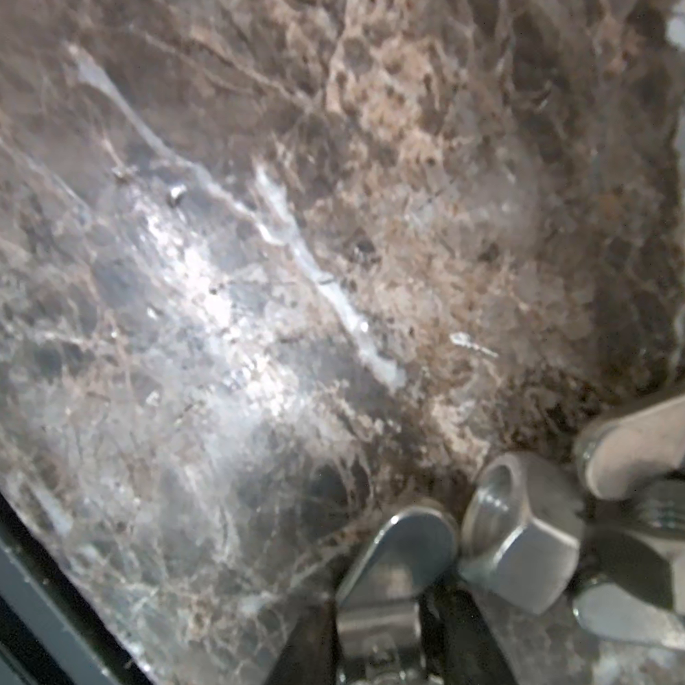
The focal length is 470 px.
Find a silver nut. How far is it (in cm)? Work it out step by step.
Location: (524, 526)
Endpoints: (470, 502), (579, 557)
Apparent size = sqrt((579 - 470)^2 + (557 - 502)^2) = 122 px
True size: about 2.0 cm
Distance from the camera = focal length * true size / apparent size = 470 * 2.0 / 122 = 7.7 cm
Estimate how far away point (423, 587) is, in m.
0.089
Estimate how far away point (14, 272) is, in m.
0.090
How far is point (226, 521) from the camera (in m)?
0.099
